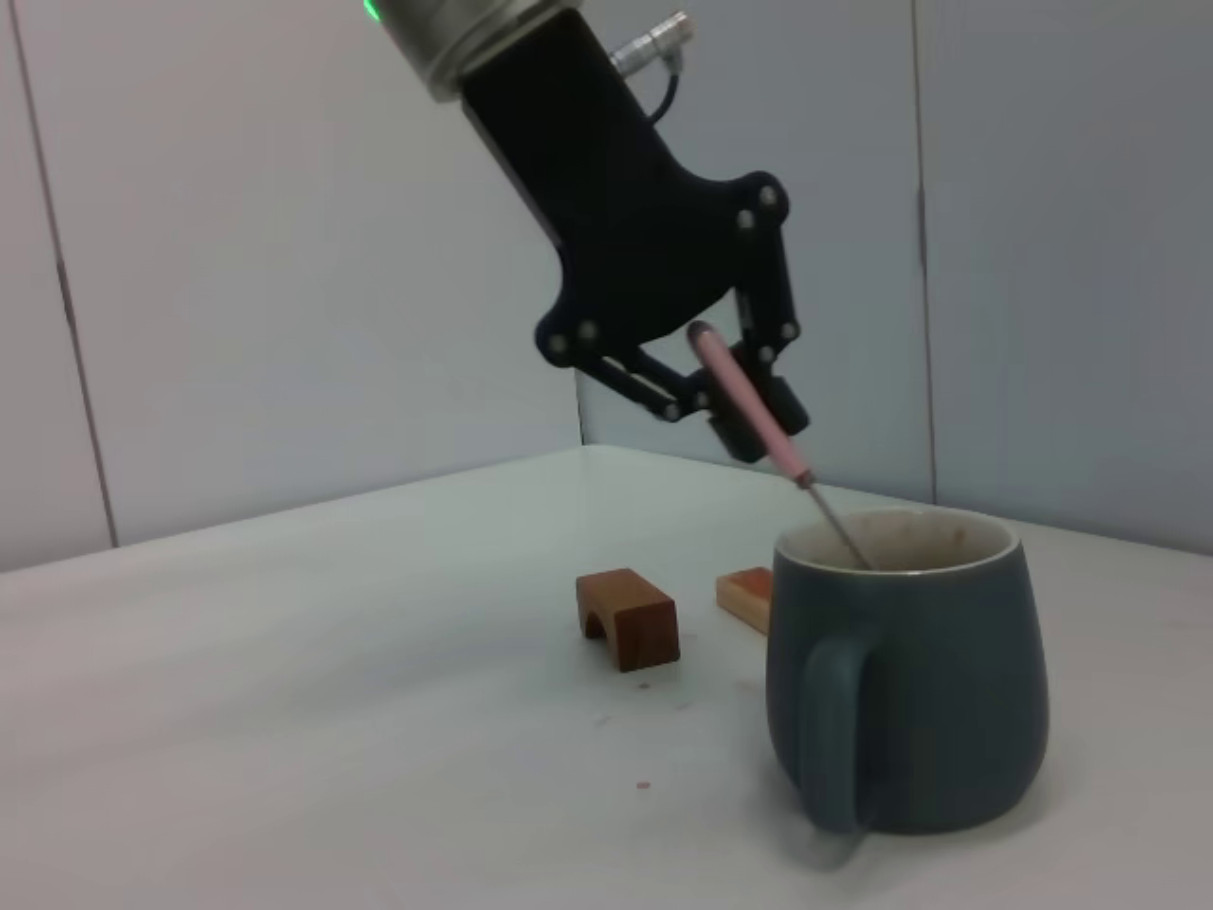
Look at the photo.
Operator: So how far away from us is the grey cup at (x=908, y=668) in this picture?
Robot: It's 35.0 centimeters away.
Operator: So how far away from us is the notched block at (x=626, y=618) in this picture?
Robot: It's 51.4 centimeters away.
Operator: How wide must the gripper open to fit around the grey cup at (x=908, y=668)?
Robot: The grey cup at (x=908, y=668): about 8.7 centimeters.
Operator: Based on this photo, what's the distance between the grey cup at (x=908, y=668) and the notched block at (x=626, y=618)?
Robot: Straight line: 18.5 centimeters.
